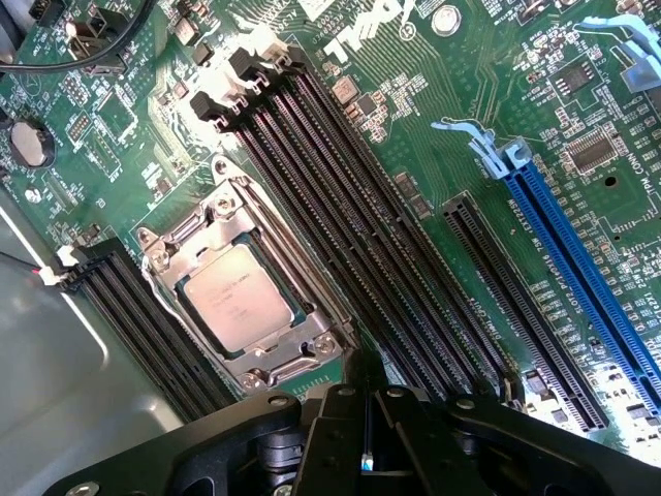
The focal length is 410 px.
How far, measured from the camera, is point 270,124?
0.474 feet

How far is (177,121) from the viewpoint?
0.529 feet

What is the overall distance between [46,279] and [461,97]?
0.199 metres

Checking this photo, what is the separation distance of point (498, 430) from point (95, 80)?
0.193 m

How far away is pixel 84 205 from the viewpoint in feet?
0.639

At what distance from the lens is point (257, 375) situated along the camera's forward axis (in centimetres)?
18.4

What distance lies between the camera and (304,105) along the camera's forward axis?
138 millimetres

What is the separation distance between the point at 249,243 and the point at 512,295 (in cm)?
9.8

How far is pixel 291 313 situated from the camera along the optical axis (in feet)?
0.538

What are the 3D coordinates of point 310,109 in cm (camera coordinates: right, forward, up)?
(-0.7, 13.8, 4.9)

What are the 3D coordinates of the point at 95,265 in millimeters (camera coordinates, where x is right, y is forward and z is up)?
(-112, 193, -6)

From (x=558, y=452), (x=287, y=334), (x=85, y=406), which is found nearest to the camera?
(x=558, y=452)

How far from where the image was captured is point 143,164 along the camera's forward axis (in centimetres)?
17.5

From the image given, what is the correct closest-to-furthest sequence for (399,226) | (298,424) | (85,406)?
(298,424)
(399,226)
(85,406)

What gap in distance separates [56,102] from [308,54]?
0.124 metres

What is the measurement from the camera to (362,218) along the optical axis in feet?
0.475

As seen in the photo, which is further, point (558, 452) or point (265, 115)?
point (265, 115)

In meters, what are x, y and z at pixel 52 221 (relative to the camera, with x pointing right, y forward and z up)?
(-0.143, 0.207, 0.016)

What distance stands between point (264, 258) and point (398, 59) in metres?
0.086

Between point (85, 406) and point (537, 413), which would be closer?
point (537, 413)

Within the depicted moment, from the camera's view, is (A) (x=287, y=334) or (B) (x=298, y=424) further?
(A) (x=287, y=334)

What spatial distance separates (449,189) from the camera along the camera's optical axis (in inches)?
5.29

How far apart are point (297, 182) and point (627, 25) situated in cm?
10.1
